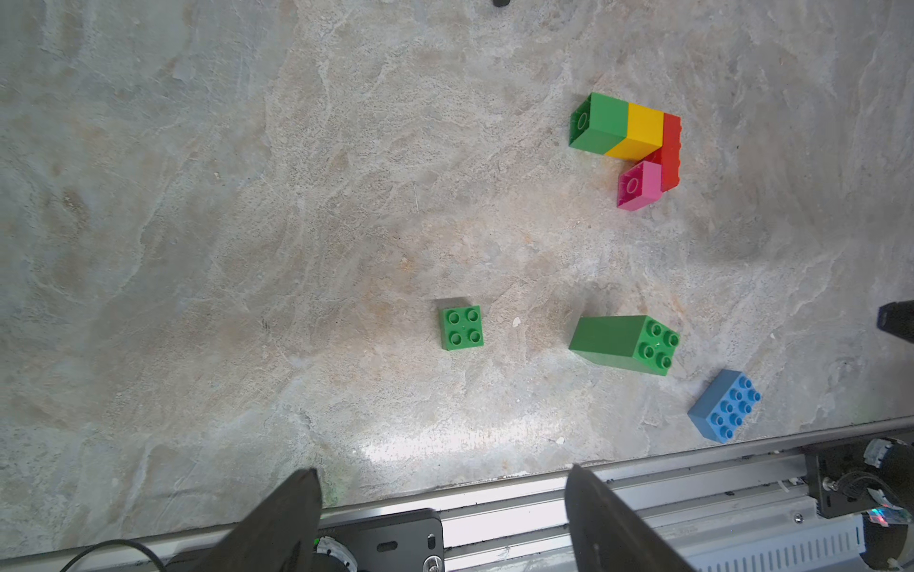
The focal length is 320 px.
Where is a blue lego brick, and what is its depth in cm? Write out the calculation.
Location: (728, 400)
Edge pixels: (702, 435), (747, 377)
Size in pixels = √((747 - 702)² + (435 - 377)²) = 73 px
True size ≈ 6.8 cm
Distance = focal length × true size / size in pixels = 320 × 6.8 / 73 = 29.8 cm
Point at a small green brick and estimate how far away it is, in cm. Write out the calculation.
Location: (601, 116)
Edge pixels: (571, 117), (626, 130)
Size in pixels = √((626 - 571)² + (130 - 117)²) = 57 px
True size ≈ 5.1 cm
Distance = focal length × true size / size in pixels = 320 × 5.1 / 57 = 28.6 cm
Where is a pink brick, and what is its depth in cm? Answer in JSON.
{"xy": [639, 181], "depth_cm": 29.4}
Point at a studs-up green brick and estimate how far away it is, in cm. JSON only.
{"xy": [630, 342], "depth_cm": 23.1}
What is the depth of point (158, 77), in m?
0.237
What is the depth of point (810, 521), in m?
0.338
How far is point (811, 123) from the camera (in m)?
0.372
